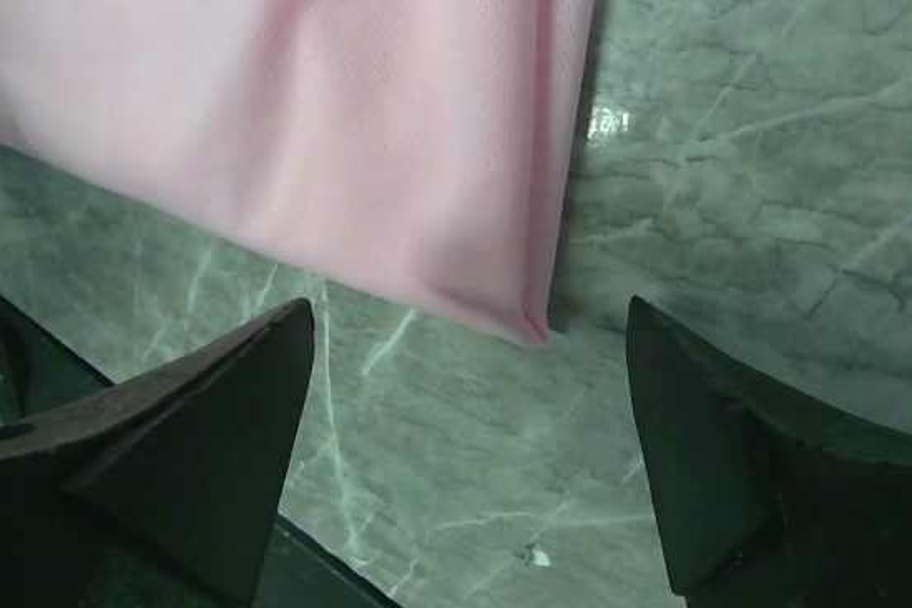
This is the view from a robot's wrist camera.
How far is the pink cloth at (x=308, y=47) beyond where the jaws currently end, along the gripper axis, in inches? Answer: 2.2
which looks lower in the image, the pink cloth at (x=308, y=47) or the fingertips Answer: the fingertips
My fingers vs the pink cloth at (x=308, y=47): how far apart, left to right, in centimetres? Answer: left by 4.0
